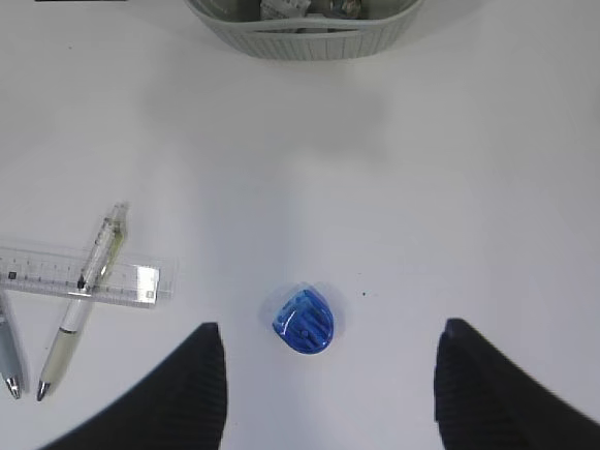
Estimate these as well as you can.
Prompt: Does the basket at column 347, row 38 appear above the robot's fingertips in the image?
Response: Yes.

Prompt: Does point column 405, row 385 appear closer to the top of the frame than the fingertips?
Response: No.

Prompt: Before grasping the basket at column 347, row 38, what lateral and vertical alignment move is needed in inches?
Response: Right 0.6 inches, up 2.0 inches.

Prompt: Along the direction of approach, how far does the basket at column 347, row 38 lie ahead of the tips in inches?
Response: 8.5 inches.

